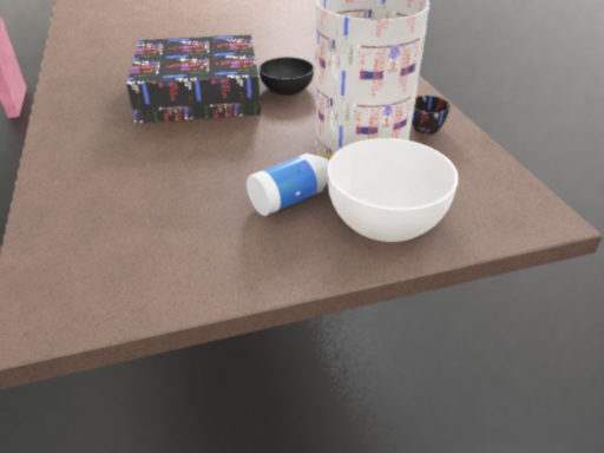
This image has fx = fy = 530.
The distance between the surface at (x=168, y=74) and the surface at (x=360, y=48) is 0.337 m.
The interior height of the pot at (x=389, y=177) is 0.057 m.
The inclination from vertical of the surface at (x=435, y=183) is 19°.
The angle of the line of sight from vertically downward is 51°.
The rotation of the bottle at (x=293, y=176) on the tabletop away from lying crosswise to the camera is 36°.
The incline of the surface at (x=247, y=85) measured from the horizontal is 90°.
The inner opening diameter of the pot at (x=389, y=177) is 0.141 m.
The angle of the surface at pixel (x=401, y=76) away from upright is 0°.
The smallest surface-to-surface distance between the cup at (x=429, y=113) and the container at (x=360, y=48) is 0.022 m.
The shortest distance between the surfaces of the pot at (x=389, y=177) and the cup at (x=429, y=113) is 0.127 m.
